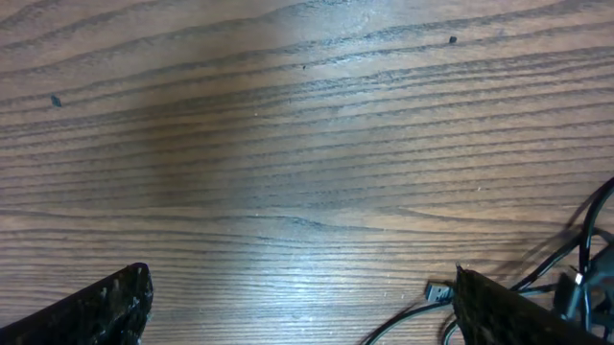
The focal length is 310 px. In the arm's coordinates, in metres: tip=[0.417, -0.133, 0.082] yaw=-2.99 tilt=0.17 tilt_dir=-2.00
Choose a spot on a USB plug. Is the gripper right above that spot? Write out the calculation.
USB plug: pixel (440, 289)
Going straight down, the gripper lands at: (292, 184)
Offset right in the image ≈ 0.102 m
Offset up in the image ≈ -0.081 m
Image right, in the arm's axes = (cos(yaw), sin(yaw)) = (cos(-2.99), sin(-2.99)) = (-0.989, -0.151)
Image up, in the arm's axes = (-sin(yaw), cos(yaw)) = (0.151, -0.989)
Move = offset right * image right + offset up * image up = 0.102 * (-0.989, -0.151) + (-0.081) * (0.151, -0.989) = (-0.113, 0.065) m
Goal = tip + move = (0.417, -0.133) + (-0.113, 0.065) = (0.304, -0.068) m
Length of the move = sqrt((-0.113)^2 + 0.065^2) = 0.130 m
Lined up (within 0.02 m)? 0.130 >= 0.02, so no
